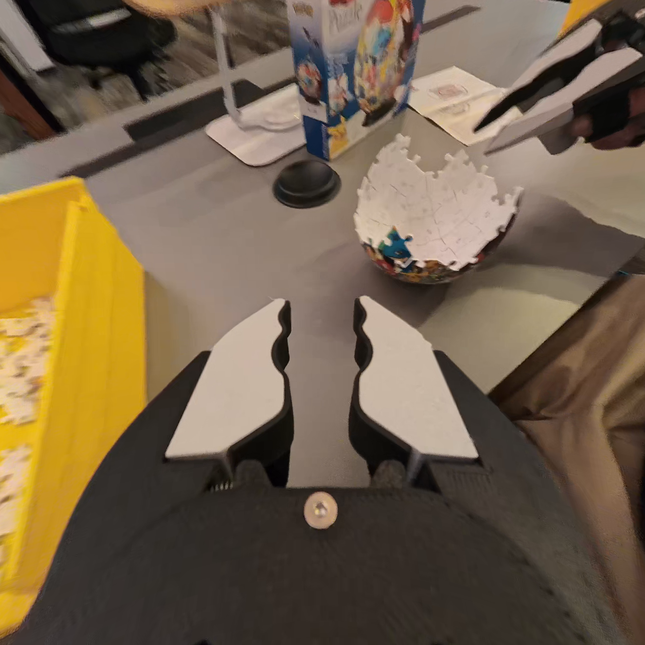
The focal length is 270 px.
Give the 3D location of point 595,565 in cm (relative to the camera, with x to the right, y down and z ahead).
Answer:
(17.2, 15.3, 17.0)

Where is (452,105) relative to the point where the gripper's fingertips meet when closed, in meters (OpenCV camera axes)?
(0.209, -0.337, 0.292)

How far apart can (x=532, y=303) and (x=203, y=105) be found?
62.9cm

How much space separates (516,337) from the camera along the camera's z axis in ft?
0.792

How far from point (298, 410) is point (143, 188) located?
1.320ft

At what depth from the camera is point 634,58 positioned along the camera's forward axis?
7.73 inches

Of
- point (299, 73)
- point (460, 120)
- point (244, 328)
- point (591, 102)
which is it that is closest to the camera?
point (244, 328)

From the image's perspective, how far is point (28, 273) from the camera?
28.4 centimetres

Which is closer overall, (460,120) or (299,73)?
(299,73)

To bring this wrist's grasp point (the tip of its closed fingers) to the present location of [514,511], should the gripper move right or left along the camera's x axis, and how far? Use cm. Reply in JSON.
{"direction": "right", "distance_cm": 3.7}

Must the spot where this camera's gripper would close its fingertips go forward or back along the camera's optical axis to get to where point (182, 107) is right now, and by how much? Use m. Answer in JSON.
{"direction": "forward", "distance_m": 0.369}

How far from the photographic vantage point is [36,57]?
2.488 metres

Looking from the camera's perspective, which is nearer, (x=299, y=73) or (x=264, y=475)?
(x=264, y=475)

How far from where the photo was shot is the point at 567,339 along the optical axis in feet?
0.853

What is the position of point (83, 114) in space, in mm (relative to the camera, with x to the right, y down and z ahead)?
(-1840, -1602, 2080)

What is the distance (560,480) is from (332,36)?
0.454m

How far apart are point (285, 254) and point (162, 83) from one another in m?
1.625

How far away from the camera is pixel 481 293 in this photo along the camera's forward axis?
26.6 centimetres

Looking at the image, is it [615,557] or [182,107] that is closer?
[615,557]

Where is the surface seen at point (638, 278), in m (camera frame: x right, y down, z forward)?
(0.311, -0.043, 0.266)

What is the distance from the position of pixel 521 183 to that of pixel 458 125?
15.0 cm

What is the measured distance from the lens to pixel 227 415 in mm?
71

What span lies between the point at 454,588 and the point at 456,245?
28.7 centimetres

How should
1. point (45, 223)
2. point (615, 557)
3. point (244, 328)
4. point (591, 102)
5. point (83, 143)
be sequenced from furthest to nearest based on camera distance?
point (83, 143), point (45, 223), point (591, 102), point (615, 557), point (244, 328)

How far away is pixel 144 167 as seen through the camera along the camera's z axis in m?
0.424

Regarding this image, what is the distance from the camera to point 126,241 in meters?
0.346

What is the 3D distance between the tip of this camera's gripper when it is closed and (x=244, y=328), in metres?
0.052
